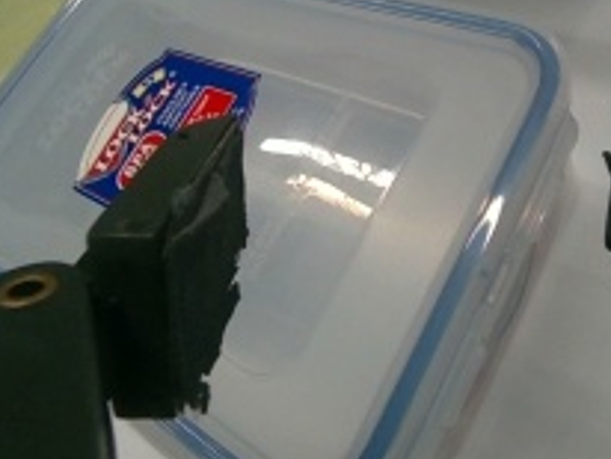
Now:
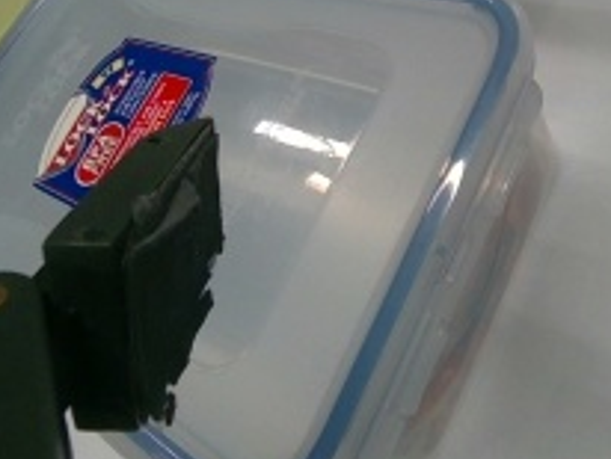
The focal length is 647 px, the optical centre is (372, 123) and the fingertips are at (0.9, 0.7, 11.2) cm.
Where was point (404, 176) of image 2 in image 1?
[449, 200]
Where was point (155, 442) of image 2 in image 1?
[199, 442]
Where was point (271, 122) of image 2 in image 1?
[317, 142]
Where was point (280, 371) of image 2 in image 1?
[325, 381]
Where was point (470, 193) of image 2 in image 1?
[512, 221]
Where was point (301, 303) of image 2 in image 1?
[348, 318]
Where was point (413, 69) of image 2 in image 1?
[458, 99]
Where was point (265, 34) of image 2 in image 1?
[309, 55]
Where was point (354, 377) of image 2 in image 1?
[401, 390]
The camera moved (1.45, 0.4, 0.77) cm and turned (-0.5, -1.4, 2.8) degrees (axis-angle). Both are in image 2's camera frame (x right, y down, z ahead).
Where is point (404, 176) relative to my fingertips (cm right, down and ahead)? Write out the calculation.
Match in image 1: (449, 200)
Lens distortion: small
Without the rotation = (449, 200) rotated by (0.5, 1.4, -2.8) degrees = (469, 190)
Parallax in x = 469 − 404 = 65 px
Pixels from centre = 469 − 372 = 97 px
Depth = (focal length × move right − pixels from centre × move ahead) ÷ parallax = (647 × 1.45 − 97 × 0.77) ÷ 65 = (938.15 − 74.69) ÷ 65 = 863.46 ÷ 65 = 13.3 cm
Right of the camera = (x − centre x) × depth ÷ focal length = (404 − 372) × 13.3 ÷ 647 = 0.7 cm
Down from the camera = (y − centre y) × depth ÷ focal length = (176 − 123) × 13.3 ÷ 647 = 1.1 cm
Offset = (right, down, depth) − fingertips = (0.7, 1.1, 13.3) − (0.9, 0.7, 11.2) = (-0.2, 0.4, 2.1) cm
Between the fingers? no
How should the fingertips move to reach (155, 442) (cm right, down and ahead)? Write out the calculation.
Match in image 1: (199, 442)
Lens distortion: small
Without the rotation = (199, 442) rotated by (0.5, 1.4, -2.8) degrees = (232, 441)
Parallax in x = 232 − 155 = 77 px
Pixels from centre = 232 − 372 = -140 px
Depth = (focal length × move right − pixels from centre × move ahead) ÷ parallax = (647 × 1.45 − (-140) × 0.77) ÷ 77 = (938.15 − (-107.8)) ÷ 77 = 1045.95 ÷ 77 = 13.6 cm
Right of the camera = (x − centre x) × depth ÷ focal length = (155 − 372) × 13.6 ÷ 647 = -4.6 cm
Down from the camera = (y − centre y) × depth ÷ focal length = (442 − 123) × 13.6 ÷ 647 = 6.7 cm
Offset = (right, down, depth) − fingertips = (-4.6, 6.7, 13.6) − (0.9, 0.7, 11.2) = (-5.5, 6.0, 2.4) cm
Between the fingers? no
